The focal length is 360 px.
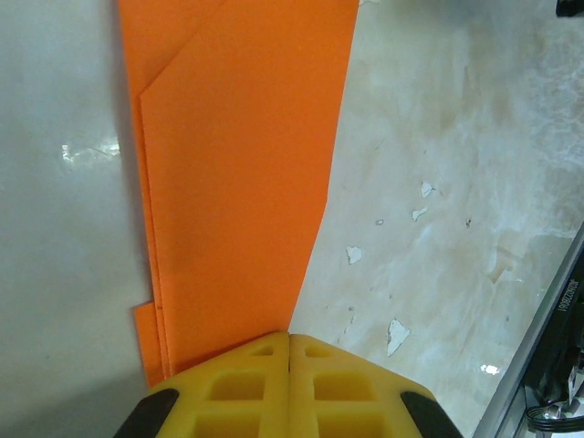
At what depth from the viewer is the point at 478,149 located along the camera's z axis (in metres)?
0.168

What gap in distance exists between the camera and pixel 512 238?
0.208m

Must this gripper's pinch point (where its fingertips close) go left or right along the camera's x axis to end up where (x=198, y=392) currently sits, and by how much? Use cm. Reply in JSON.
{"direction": "left", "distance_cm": 1.7}

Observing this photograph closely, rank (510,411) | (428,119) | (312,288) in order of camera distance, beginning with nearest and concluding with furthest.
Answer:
(312,288), (428,119), (510,411)

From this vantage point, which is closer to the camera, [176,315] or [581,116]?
[176,315]

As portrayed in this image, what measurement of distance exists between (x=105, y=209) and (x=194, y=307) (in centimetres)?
2.8

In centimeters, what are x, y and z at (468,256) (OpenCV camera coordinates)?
(8.7, 1.7, 17.0)

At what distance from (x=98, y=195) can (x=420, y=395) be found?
68 mm

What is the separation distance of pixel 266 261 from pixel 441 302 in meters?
0.100

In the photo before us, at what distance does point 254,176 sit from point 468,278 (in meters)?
0.134

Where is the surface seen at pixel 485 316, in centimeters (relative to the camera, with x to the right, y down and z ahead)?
(10.7, 5.0, 19.0)

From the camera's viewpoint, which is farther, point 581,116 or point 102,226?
point 581,116

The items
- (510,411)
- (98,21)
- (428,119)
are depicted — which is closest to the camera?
(98,21)

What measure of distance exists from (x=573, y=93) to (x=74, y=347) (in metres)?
0.354

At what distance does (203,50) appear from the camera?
74mm

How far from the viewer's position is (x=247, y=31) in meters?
0.080

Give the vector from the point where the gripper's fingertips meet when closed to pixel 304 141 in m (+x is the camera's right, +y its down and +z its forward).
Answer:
(0.004, -0.055, 0.001)

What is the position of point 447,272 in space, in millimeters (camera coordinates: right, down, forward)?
(71, 22, 156)

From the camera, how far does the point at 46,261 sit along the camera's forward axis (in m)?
0.060

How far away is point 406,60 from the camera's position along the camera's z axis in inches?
4.90

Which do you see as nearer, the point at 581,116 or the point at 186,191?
the point at 186,191

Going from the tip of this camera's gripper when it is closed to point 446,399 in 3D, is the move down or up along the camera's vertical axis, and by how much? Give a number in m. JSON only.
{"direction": "down", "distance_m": 0.049}

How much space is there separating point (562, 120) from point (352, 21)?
0.791 feet

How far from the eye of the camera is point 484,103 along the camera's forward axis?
16.9 cm

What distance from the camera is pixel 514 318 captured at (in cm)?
22.1

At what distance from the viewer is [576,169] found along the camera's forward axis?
0.976ft

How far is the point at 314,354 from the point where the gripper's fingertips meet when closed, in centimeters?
1.4
